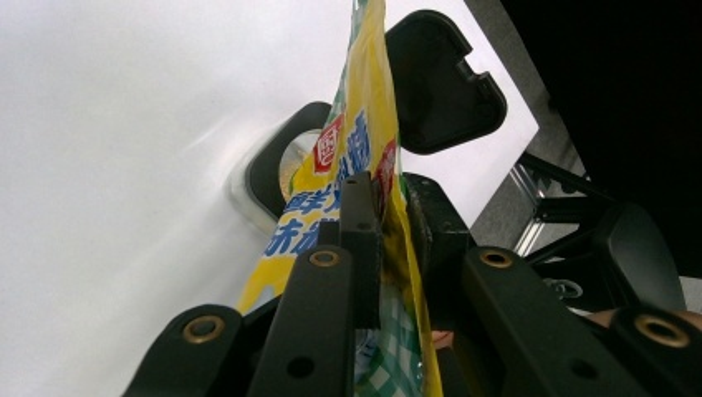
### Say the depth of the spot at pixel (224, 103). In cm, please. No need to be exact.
roughly 26 cm

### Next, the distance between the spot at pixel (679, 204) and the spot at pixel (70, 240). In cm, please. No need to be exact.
roughly 140 cm

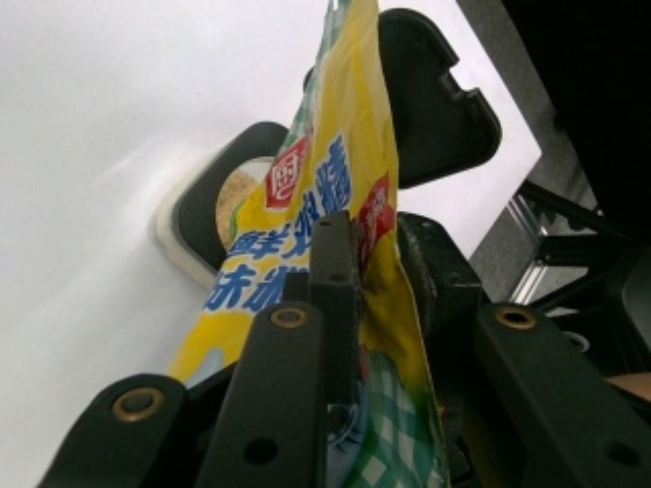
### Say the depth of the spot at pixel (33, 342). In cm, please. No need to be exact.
roughly 23 cm

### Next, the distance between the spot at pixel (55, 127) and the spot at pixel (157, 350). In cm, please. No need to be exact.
roughly 13 cm

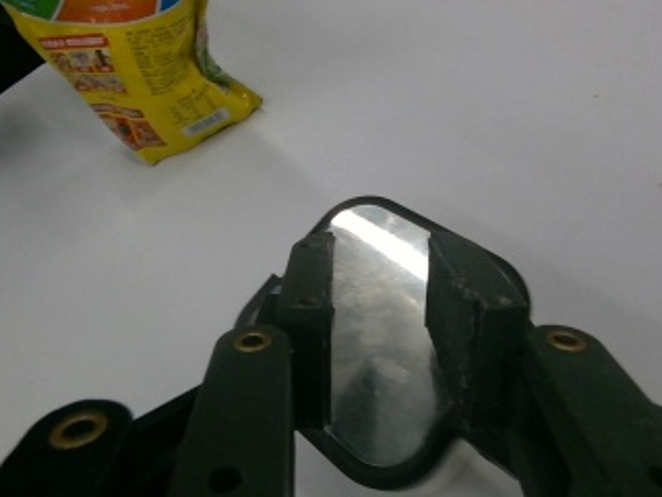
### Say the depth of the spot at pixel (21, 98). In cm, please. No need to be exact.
roughly 44 cm

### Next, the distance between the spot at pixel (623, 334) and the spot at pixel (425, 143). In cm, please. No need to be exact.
roughly 15 cm

